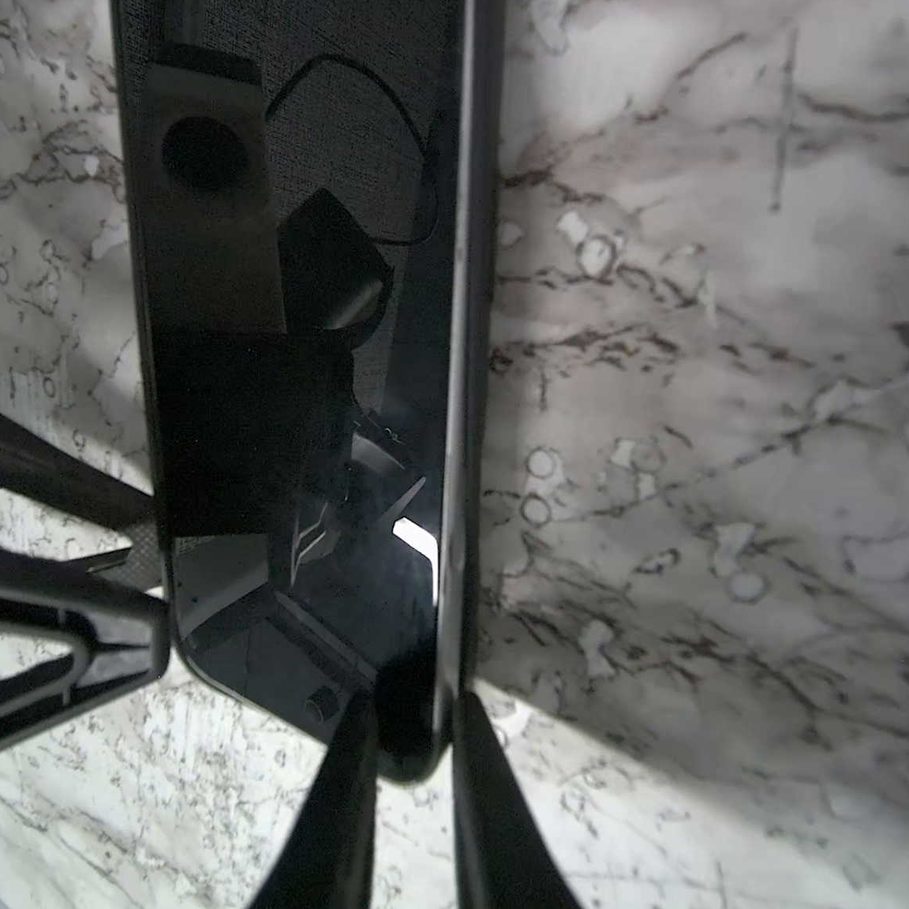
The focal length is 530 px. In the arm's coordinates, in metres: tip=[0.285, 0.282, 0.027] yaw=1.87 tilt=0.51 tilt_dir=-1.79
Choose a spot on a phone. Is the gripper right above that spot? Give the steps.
Phone: at (320, 605)
Where the gripper would land: (429, 695)
Gap right in the picture ≈ -0.025 m
Gap up in the picture ≈ 0.012 m
Picture right, in the arm's axes = (cos(yaw), sin(yaw)) = (cos(1.87), sin(1.87)) = (-0.295, 0.956)
Picture up, in the arm's axes = (-sin(yaw), cos(yaw)) = (-0.956, -0.295)
Move = gap right × picture right + gap up × picture up = -0.025 × (-0.295, 0.956) + 0.012 × (-0.956, -0.295) = (-0.004, -0.027) m
Goal = tip + move = (0.285, 0.282) + (-0.004, -0.027) = (0.281, 0.255) m
Length of the move = √((-0.004)² + (-0.027)²) = 0.027 m
Lined up (within 0.02 m)? 0.027 ≥ 0.02, so no
